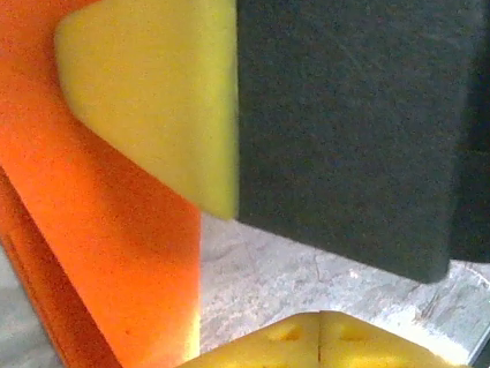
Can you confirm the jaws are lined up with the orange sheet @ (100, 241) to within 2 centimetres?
No
